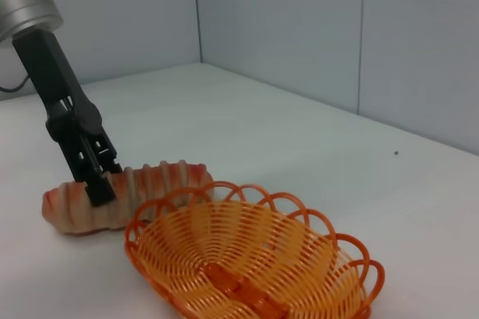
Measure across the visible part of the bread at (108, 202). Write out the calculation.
Physical size ≈ 14.5 cm
Edge pixels: (45, 218), (212, 176)
Size in the image = sqrt((212 - 45)^2 + (218 - 176)^2) = 172 px
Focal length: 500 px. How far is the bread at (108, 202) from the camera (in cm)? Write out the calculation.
Distance from the camera = focal length * physical size / size in the image = 500 * 14.5 / 172 = 42.2 cm
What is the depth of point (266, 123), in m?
0.663
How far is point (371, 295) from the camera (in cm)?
28.6
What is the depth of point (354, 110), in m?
0.678
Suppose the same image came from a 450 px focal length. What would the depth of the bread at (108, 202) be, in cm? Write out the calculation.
Distance from the camera = focal length * physical size / size in the image = 450 * 14.5 / 172 = 37.9 cm
